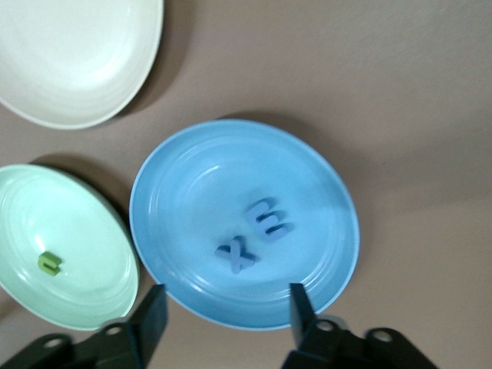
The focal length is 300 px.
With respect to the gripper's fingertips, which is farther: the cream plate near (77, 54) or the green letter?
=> green letter
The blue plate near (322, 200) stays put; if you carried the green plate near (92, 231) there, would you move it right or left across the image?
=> right
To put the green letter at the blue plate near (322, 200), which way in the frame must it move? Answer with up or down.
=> up
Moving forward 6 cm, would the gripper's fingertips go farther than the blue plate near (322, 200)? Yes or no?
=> no
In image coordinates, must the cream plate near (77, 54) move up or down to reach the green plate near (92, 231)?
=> down
